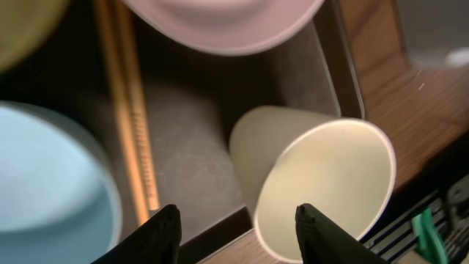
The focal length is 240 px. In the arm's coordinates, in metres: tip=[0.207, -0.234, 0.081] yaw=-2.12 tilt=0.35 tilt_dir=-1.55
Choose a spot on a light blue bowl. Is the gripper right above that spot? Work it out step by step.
Light blue bowl: at (64, 231)
Spot straight below the gripper: (200, 147)
Gap right in the picture ≈ -0.093 m
Gap up in the picture ≈ -0.047 m
Picture right, in the arm's axes = (cos(yaw), sin(yaw)) = (cos(-2.12), sin(-2.12)) = (-0.522, -0.853)
Picture up, in the arm's axes = (-sin(yaw), cos(yaw)) = (0.853, -0.522)
Move = gap right × picture right + gap up × picture up = -0.093 × (-0.522, -0.853) + (-0.047) × (0.853, -0.522) = (0.008, 0.104) m
New position = tip + move = (0.207, -0.234) + (0.008, 0.104) = (0.215, -0.130) m
Length of the move = √(0.008² + 0.104²) = 0.104 m
Lined up (within 0.02 m)? 0.104 ≥ 0.02, so no
